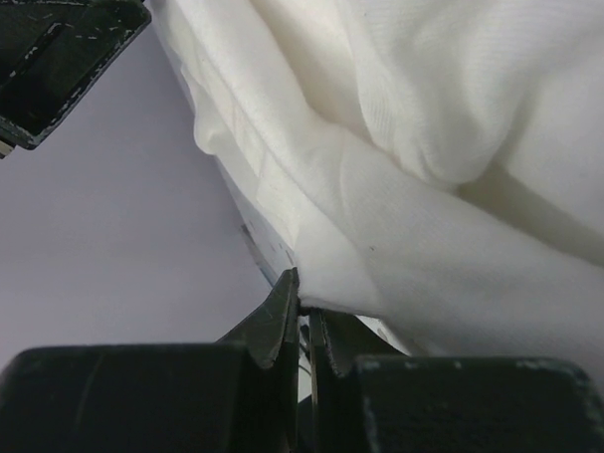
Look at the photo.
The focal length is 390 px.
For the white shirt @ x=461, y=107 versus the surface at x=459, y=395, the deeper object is the white shirt @ x=461, y=107.
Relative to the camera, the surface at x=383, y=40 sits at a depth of 0.061 m.
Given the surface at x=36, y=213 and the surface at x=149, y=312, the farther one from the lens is the surface at x=149, y=312.
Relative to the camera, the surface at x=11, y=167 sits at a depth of 0.405 m.
